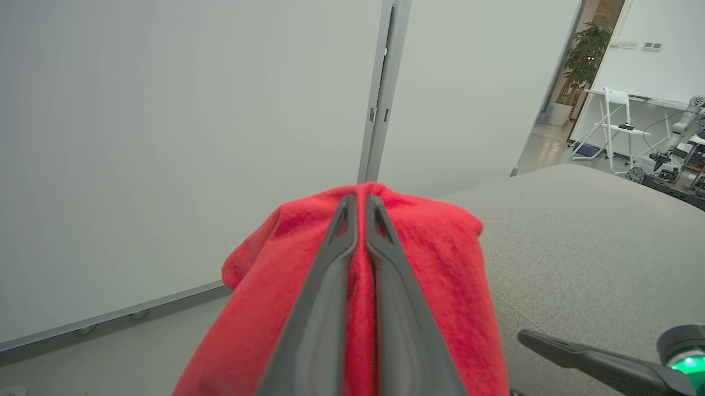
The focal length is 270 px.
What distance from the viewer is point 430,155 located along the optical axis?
0.929m

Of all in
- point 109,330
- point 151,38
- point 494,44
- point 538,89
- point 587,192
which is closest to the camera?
point 151,38

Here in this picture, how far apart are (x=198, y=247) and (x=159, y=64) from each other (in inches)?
14.68

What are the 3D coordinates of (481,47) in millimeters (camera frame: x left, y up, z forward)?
(-396, 440, 825)

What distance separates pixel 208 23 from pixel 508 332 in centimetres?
64.5

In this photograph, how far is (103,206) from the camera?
45.0 cm

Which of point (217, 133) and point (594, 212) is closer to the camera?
point (217, 133)

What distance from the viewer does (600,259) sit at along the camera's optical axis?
0.437 metres

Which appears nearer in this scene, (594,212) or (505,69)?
(594,212)

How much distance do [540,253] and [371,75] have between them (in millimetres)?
517

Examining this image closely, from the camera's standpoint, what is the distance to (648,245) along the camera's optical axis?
50.1cm

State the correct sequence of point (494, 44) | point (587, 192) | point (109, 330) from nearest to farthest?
point (109, 330)
point (587, 192)
point (494, 44)

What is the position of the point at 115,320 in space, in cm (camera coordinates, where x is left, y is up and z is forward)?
(54.6, -30.4, 58.9)

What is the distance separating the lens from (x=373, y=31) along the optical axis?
23.93 inches

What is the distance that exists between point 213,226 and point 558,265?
65.5cm

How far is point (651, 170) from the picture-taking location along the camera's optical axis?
195.8 cm

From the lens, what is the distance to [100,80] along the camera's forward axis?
37.8cm

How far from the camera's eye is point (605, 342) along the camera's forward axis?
30.9cm

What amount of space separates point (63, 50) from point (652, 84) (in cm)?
427.5

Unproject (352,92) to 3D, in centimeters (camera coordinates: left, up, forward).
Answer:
(0.2, 23.2, 64.7)

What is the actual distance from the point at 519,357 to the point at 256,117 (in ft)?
1.913

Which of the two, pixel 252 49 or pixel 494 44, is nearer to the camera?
pixel 252 49

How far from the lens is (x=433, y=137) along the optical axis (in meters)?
0.895
